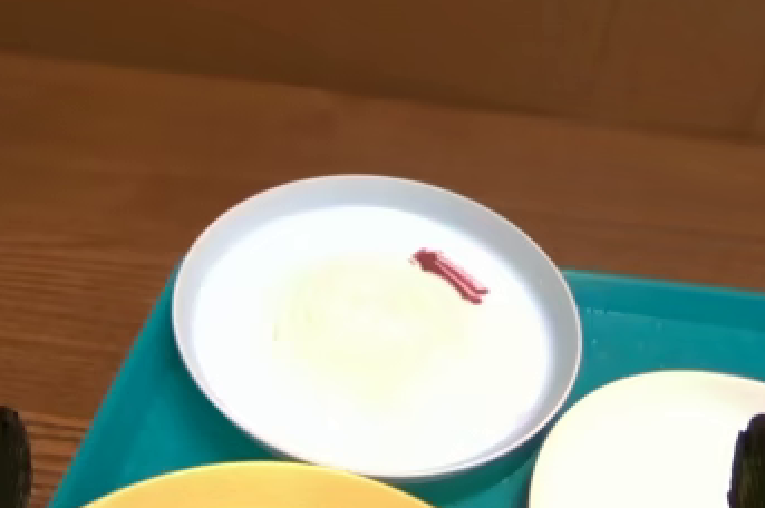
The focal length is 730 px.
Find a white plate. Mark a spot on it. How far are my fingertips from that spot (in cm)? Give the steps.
Where the fingertips would meet: at (375, 447), depth: about 9.5 cm
White plate: at (391, 379), depth: about 32.3 cm
Ahead = object depth - fingertip depth = 32.3 - 9.5 = 22.8 cm
Right of the fingertips: about 0.5 cm
Down from the fingertips: about 5.0 cm
Distance = sqrt(ahead^2 + right^2 + down^2) = sqrt(22.8^2 + 0.5^2 + 5.0^2) = 23.3 cm
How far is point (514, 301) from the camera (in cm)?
36.2
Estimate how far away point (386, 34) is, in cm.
58.8
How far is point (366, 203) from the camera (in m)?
0.407
